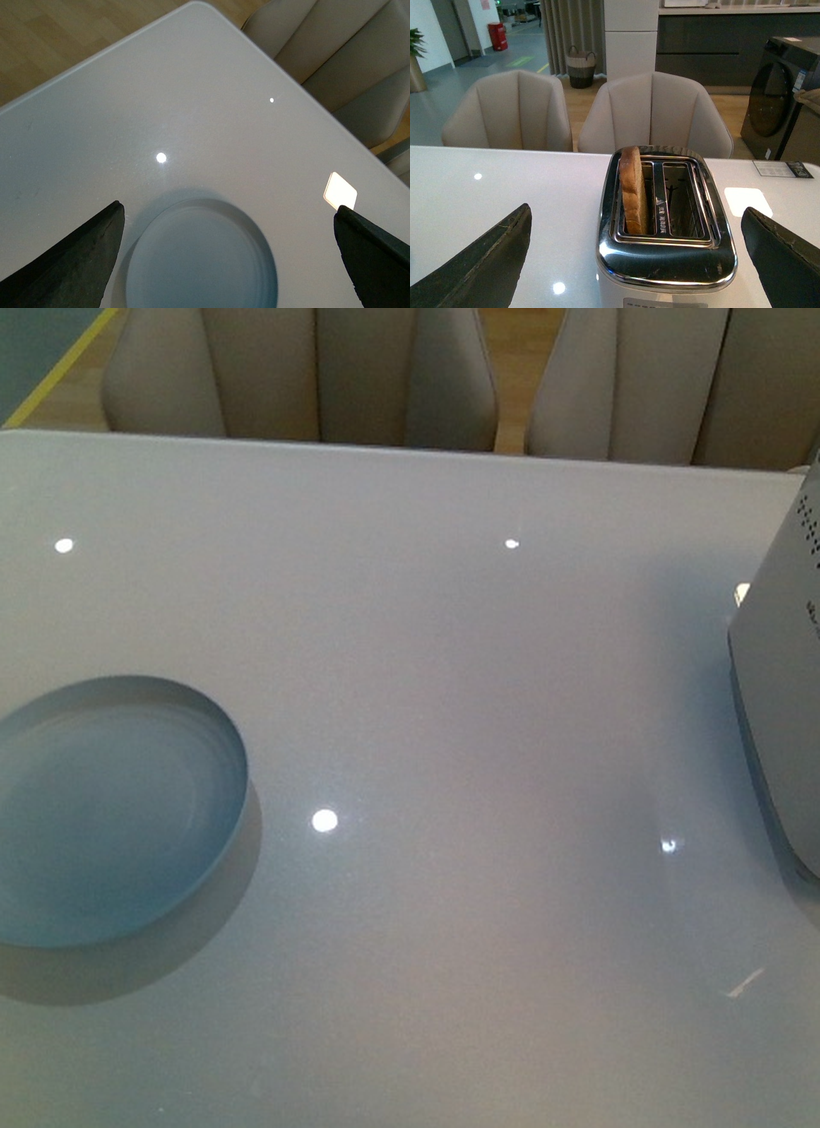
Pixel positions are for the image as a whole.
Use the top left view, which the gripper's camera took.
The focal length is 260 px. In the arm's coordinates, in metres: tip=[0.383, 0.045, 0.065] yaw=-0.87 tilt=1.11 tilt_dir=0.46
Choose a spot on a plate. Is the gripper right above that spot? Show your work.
Plate: at (202, 257)
Where the gripper would land: (114, 271)
Gap right in the image ≈ 0.105 m
Gap up in the image ≈ 0.022 m
Image right, in the arm's axes = (cos(yaw), sin(yaw)) = (cos(-0.87), sin(-0.87)) = (0.645, -0.764)
Image up, in the arm's axes = (-sin(yaw), cos(yaw)) = (0.764, 0.645)
Move = gap right * image right + gap up * image up = 0.105 * (0.645, -0.764) + 0.022 * (0.764, 0.645) = (0.085, -0.066) m
New position = tip + move = (0.383, 0.045) + (0.085, -0.066) = (0.468, -0.021) m
Length of the move = sqrt(0.085^2 + (-0.066)^2) = 0.108 m
Lined up (within 0.02 m)? 0.108 >= 0.02, so no
